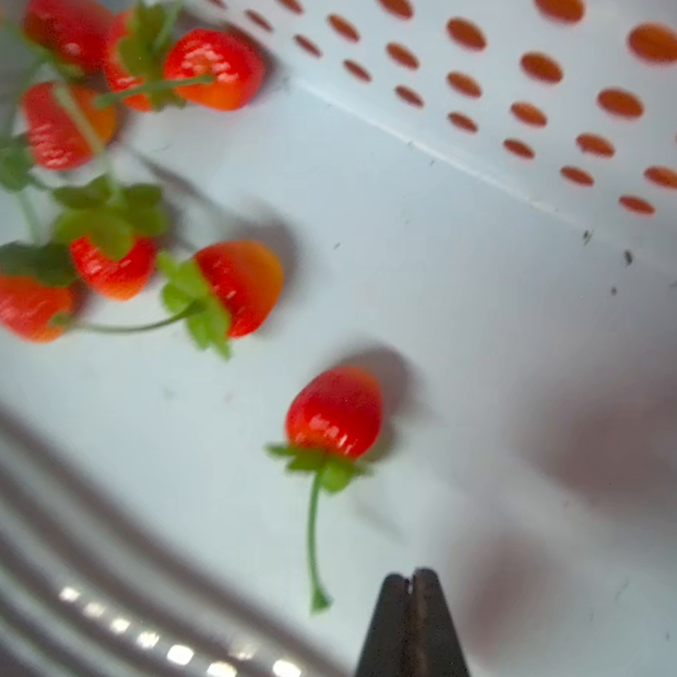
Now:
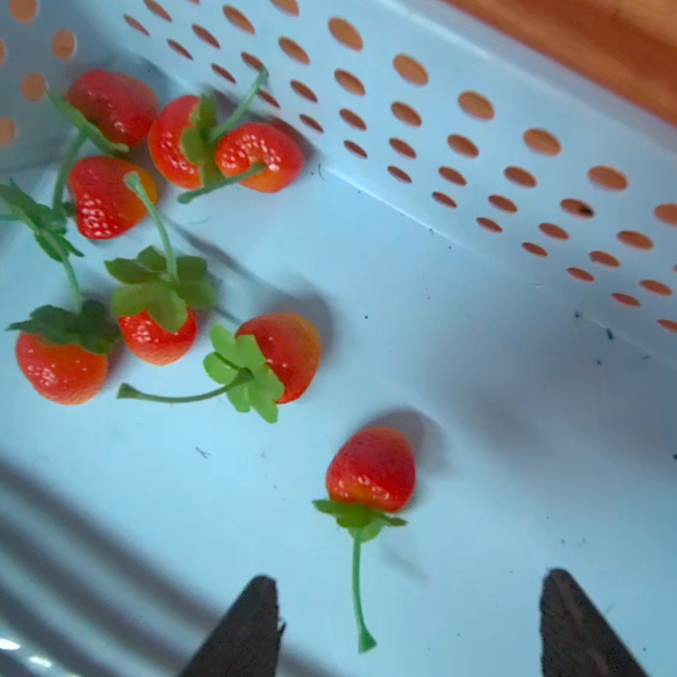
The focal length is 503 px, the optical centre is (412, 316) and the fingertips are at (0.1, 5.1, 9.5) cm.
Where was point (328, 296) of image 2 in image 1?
[293, 223]
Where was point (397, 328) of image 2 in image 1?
[372, 258]
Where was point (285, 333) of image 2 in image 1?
[236, 259]
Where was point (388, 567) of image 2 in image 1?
[359, 521]
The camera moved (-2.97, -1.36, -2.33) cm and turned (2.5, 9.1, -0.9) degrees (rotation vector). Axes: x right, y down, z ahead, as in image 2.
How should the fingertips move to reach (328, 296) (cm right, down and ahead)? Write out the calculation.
Same point in image 1: (293, 223)
Lens distortion: small
Corrected for the turn = (293, 223) rotated by (-2.5, -9.1, 0.9) degrees = (207, 239)
Disparity in x = 207 − 328 = -121 px
Pixels from centre = 207 − 412 = -205 px
Depth = (focal length × move right − pixels from centre × move ahead) / disparity = (503 × (-2.97) − (-205) × (-2.33)) / (-121) = (-1493.91 − 477.65) / (-121) = -1971.56 / (-121) = 16.3 cm
Right of the camera = (x − centre x) × depth / focal length = (328 − 412) × 16.3 / 503 = -2.7 cm
Down from the camera = (y − centre y) × depth / focal length = (296 − 316) × 16.3 / 503 = -0.6 cm
From the fingertips = (right, down, depth) − fingertips = (-2.7, -0.6, 16.3) − (0.1, 5.1, 9.5) = (-2.8, -5.7, 6.8) cm
Would the fingertips close on that exact spot? no
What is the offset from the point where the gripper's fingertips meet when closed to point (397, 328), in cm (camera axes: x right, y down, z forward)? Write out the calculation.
Same point in image 1: (372, 258)
Lens distortion: small
Corrected for the turn = (372, 258) rotated by (-2.5, -9.1, 0.9) degrees = (291, 278)
Disparity in x = 291 − 397 = -106 px
Pixels from centre = 291 − 412 = -121 px
Depth = (focal length × move right − pixels from centre × move ahead) / disparity = (503 × (-2.97) − (-121) × (-2.33)) / (-106) = (-1493.91 − 281.93) / (-106) = -1775.84 / (-106) = 16.8 cm
Right of the camera = (x − centre x) × depth / focal length = (397 − 412) × 16.8 / 503 = -0.5 cm
Down from the camera = (y − centre y) × depth / focal length = (328 − 316) × 16.8 / 503 = 0.4 cm
From the fingertips = (right, down, depth) − fingertips = (-0.5, 0.4, 16.8) − (0.1, 5.1, 9.5) = (-0.6, -4.7, 7.3) cm
Would the fingertips close on that exact spot? no
